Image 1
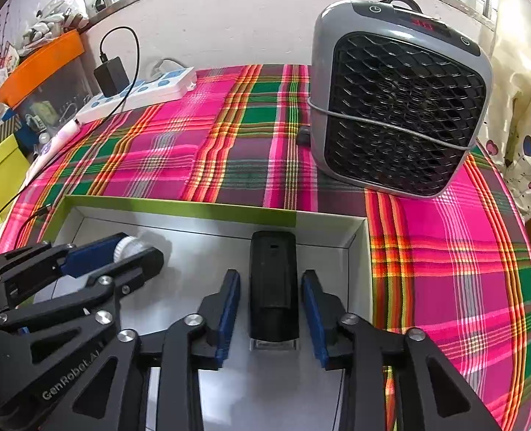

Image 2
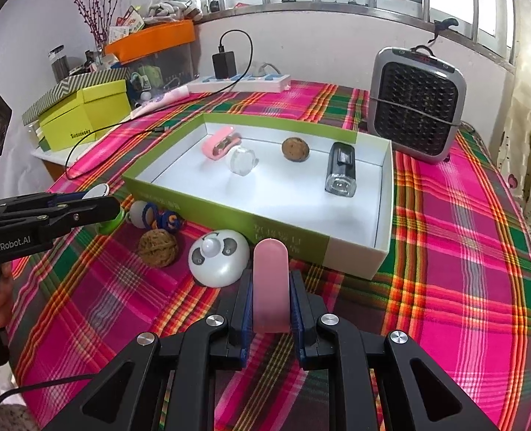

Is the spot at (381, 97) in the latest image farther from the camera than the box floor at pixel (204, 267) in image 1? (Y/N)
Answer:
Y
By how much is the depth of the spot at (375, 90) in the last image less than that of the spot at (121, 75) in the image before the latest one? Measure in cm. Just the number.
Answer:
6.7
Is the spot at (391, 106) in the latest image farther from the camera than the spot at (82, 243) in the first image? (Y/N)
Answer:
Y
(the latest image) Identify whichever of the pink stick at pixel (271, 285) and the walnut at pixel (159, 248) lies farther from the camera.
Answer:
walnut
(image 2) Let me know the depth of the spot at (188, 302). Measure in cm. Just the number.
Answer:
14.4
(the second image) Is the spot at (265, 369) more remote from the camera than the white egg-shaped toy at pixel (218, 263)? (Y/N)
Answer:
N
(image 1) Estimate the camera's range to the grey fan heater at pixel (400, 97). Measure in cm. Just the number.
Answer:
9.4
